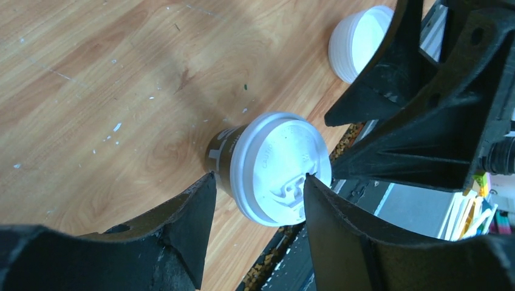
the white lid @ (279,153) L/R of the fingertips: Right
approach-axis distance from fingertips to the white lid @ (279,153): 3.4cm
